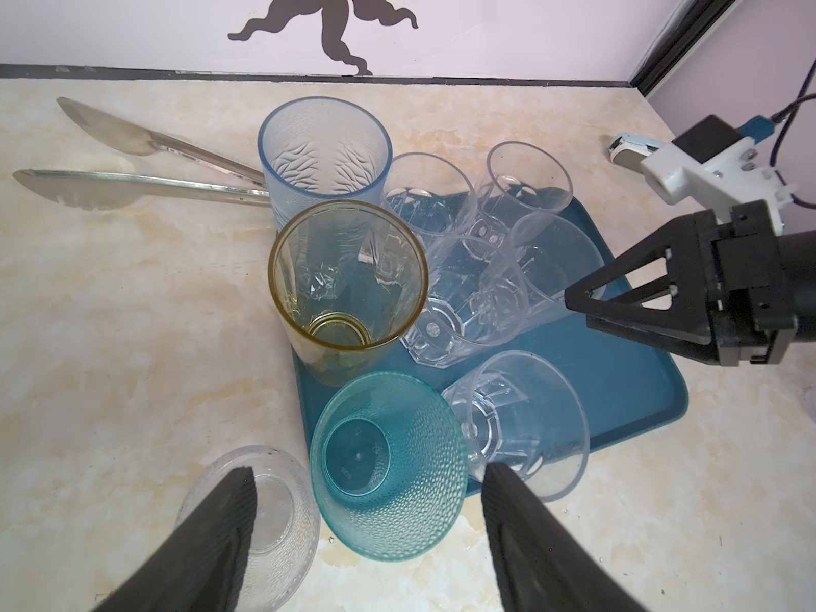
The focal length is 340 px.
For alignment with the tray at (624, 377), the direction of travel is right.
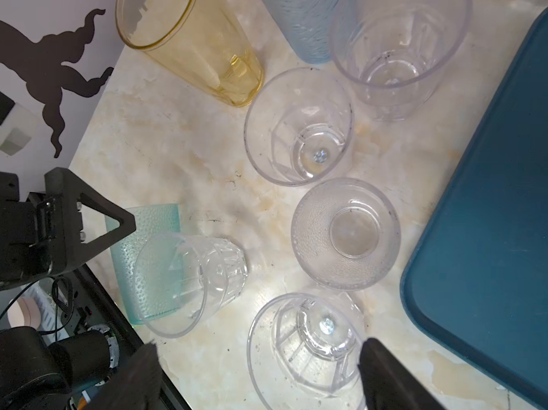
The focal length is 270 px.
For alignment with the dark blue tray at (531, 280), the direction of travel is right.
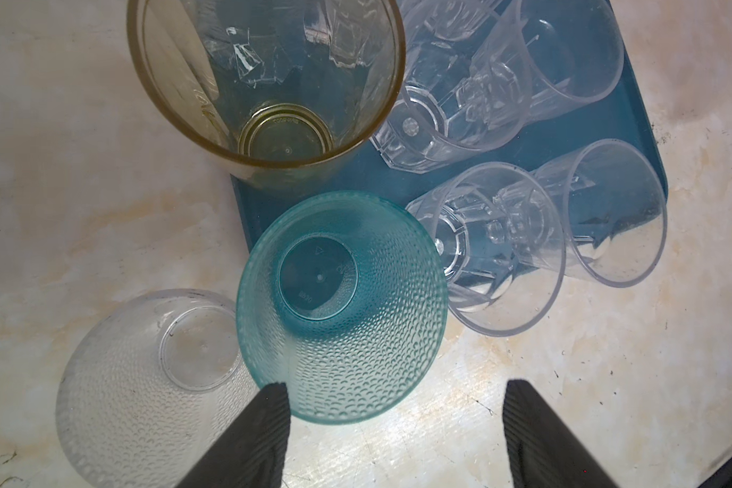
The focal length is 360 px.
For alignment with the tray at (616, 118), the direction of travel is right.
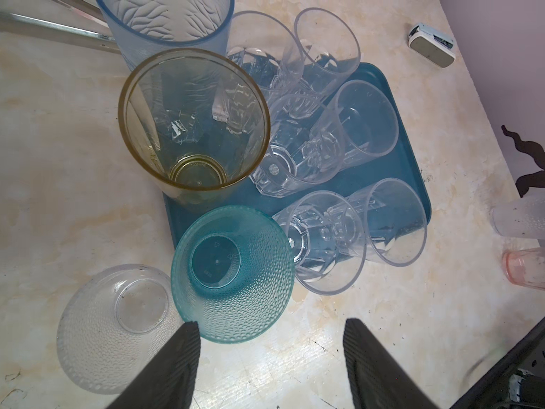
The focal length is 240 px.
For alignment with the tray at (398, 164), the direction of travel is right.
